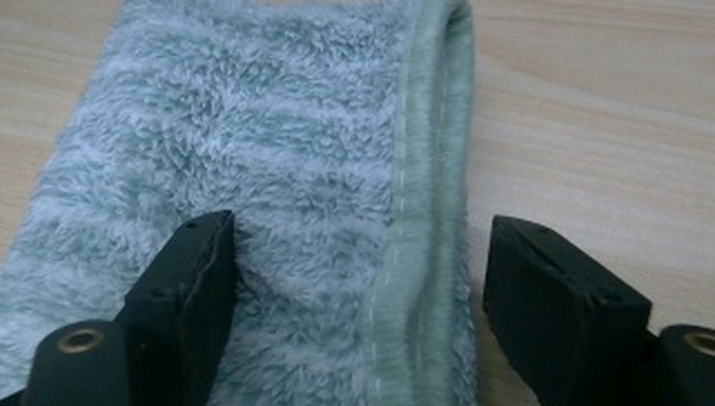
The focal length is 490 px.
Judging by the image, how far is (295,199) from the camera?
0.104 m

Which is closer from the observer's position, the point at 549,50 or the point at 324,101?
the point at 324,101

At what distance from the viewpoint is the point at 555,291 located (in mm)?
72

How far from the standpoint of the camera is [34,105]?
143mm

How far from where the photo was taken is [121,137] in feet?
0.339

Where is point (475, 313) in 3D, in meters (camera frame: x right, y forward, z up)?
(0.023, 0.096, -0.022)

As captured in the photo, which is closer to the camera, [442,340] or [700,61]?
[442,340]

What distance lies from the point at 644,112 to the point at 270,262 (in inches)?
4.24

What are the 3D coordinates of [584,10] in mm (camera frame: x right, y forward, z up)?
(68, 153, 58)

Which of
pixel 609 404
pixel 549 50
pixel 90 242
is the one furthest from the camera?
pixel 549 50

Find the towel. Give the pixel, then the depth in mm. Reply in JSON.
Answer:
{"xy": [292, 117], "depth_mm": 112}

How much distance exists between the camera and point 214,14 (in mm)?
121

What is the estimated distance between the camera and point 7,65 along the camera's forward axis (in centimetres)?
15.2

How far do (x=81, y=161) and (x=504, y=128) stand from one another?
10.5 cm

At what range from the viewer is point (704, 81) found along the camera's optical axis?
0.138m

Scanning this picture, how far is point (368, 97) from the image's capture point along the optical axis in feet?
0.362

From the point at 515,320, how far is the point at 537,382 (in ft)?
0.034

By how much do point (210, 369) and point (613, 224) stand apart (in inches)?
3.81
